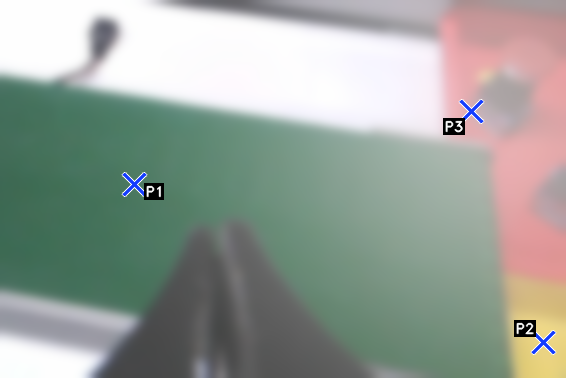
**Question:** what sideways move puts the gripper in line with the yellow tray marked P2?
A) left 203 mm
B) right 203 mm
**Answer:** B

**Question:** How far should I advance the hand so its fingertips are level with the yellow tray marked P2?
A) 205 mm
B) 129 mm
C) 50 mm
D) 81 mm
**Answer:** A

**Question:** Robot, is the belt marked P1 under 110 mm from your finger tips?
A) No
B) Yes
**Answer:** A

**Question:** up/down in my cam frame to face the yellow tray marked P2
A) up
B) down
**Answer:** B

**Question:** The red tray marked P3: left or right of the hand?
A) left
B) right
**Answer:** B

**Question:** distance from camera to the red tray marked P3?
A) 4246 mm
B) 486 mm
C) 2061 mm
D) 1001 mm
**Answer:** B

